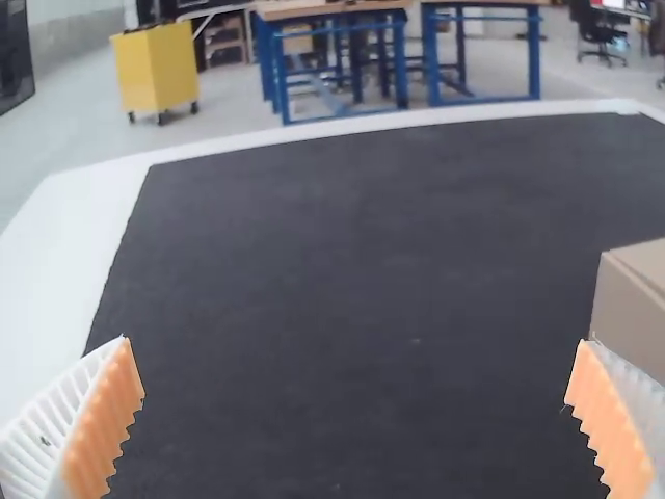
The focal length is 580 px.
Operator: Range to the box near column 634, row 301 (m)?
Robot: 0.34 m
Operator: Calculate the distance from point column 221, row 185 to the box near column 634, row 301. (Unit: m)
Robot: 0.61 m
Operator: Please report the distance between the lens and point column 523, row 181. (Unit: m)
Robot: 0.73 m
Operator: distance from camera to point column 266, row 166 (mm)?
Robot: 852 mm
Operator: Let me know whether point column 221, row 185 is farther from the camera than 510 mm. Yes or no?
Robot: yes
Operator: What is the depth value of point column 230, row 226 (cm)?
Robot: 67 cm
